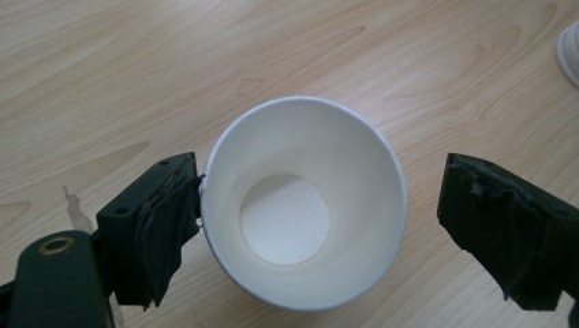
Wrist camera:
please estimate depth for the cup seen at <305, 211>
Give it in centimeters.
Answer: 17.6
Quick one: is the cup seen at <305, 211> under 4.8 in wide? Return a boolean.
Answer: True
